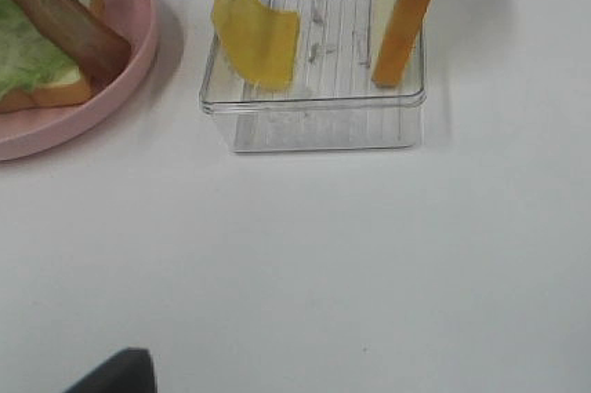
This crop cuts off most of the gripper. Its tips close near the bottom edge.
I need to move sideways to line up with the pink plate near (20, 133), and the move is 22.6 centimetres left.
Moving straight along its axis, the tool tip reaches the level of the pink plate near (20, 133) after 35.4 centimetres.
